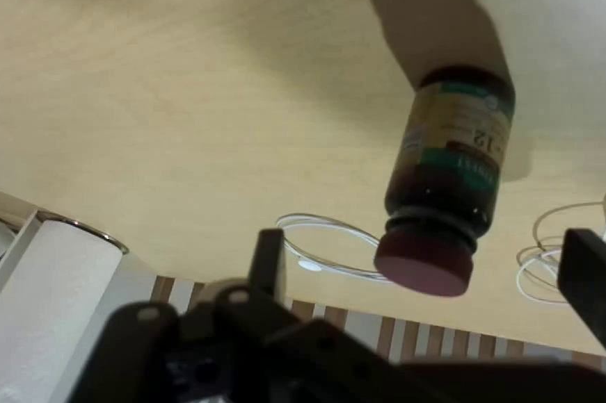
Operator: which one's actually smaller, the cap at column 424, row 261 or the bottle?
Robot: cap
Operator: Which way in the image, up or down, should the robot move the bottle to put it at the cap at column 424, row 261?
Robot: down
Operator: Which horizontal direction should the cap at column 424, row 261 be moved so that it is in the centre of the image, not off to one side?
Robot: left
